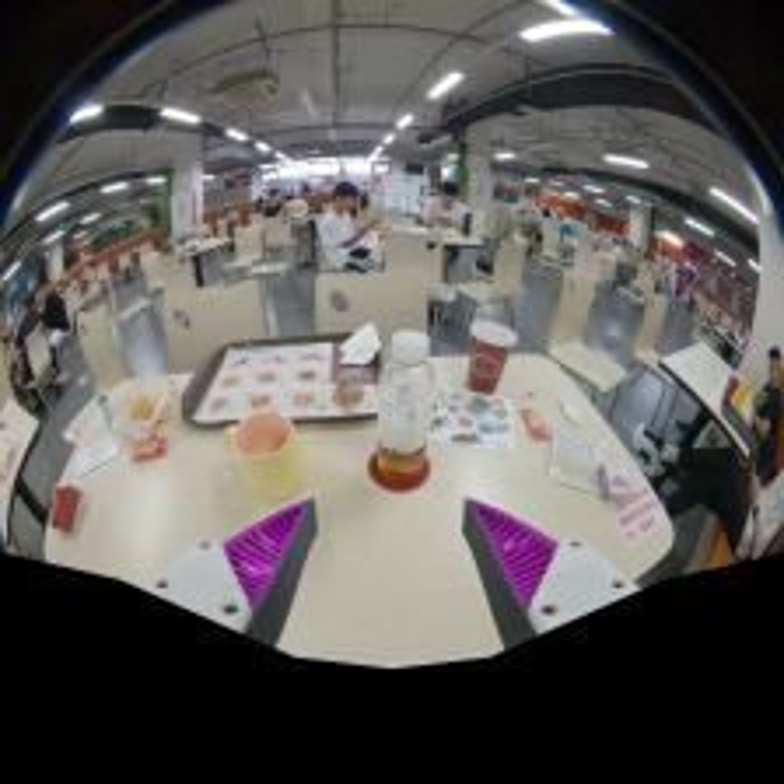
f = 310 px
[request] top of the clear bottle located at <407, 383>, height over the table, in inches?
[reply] approx. 8.1in
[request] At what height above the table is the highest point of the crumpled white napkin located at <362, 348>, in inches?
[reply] approx. 1.6in
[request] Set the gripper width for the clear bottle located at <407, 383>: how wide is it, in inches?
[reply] approx. 2.3in
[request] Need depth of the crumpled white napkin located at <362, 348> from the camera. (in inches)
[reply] approx. 26.2in
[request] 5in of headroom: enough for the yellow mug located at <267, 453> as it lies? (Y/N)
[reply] Y
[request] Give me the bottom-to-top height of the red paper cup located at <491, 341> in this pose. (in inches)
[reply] approx. 4.8in
